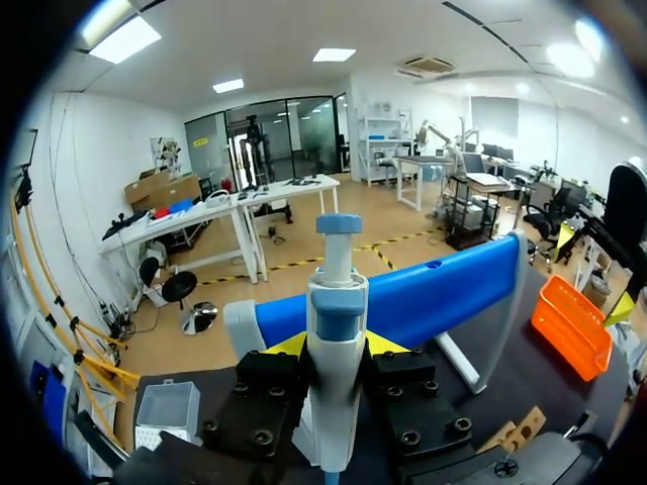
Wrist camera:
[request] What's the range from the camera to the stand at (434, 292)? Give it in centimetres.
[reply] 15.0 centimetres.
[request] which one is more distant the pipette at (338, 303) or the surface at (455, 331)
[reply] The surface at (455, 331).
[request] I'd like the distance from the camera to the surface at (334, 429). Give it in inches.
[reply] 3.5 inches.
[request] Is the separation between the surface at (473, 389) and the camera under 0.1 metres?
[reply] No.
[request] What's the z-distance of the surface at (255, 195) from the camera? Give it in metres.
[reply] 1.548 metres.
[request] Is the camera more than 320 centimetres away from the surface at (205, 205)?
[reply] No.
